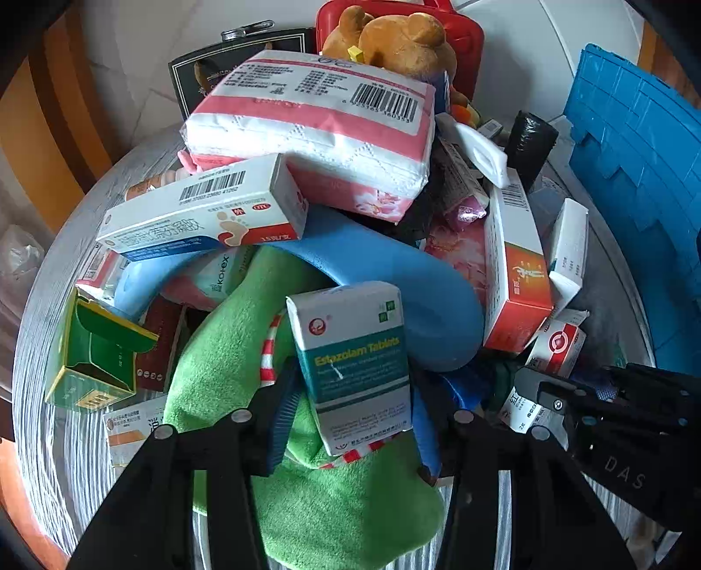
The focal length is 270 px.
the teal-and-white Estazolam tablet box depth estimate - 96 mm
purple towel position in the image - not found
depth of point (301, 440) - 103 mm
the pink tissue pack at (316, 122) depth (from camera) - 100 mm
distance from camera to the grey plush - not in the image
